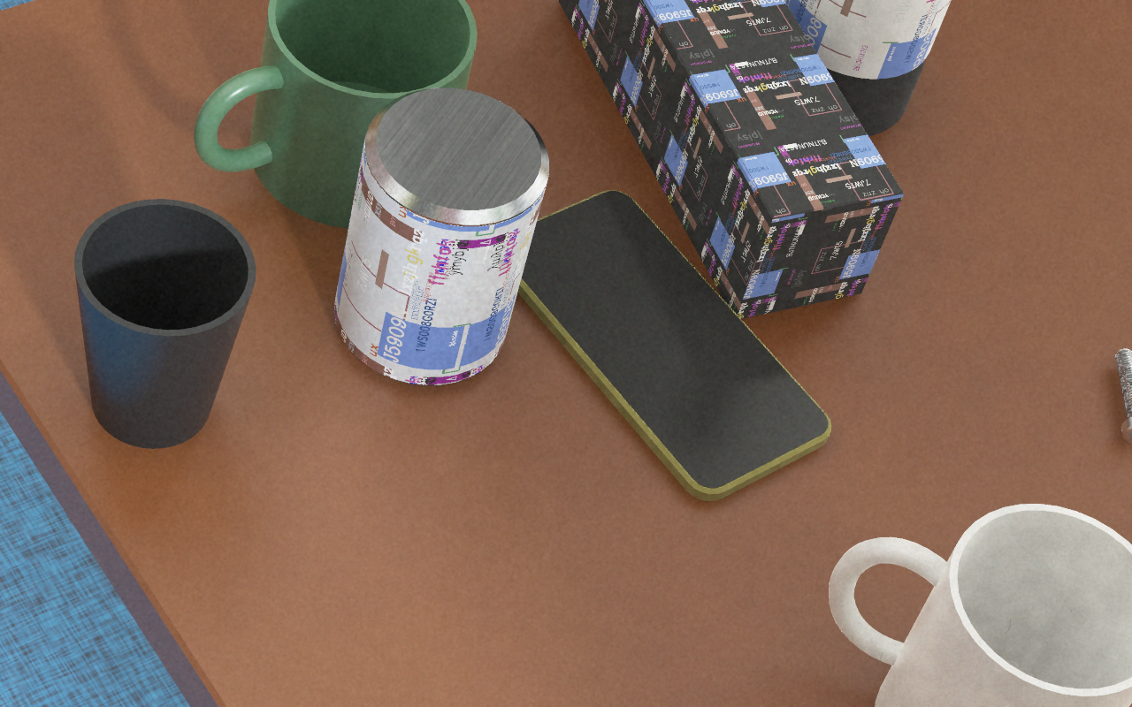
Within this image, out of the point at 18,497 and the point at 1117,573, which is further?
the point at 18,497

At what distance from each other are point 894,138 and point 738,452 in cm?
22.5

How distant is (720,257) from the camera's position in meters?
1.13

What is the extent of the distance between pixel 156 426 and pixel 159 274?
61mm

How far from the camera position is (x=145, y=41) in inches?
46.17

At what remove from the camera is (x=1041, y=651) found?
102.7cm

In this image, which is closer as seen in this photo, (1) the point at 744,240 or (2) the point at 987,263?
(1) the point at 744,240

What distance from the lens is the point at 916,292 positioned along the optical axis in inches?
45.85

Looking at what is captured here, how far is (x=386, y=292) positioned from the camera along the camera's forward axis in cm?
103.4

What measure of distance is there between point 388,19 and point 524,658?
30.9 cm

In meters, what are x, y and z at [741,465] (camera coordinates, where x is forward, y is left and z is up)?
(1.072, -0.073, -0.047)

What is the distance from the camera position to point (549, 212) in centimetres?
115.3

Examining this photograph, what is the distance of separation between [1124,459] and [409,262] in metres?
0.34

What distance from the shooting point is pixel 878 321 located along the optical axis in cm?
114.9

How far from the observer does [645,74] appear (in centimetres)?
116.8

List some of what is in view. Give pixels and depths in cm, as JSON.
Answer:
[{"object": "can", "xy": [439, 235], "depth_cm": 100.0}, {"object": "mug", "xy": [1017, 603], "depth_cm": 101.4}]

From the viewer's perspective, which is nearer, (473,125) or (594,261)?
(473,125)

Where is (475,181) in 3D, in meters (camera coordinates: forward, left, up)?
(1.004, 0.035, 0.067)
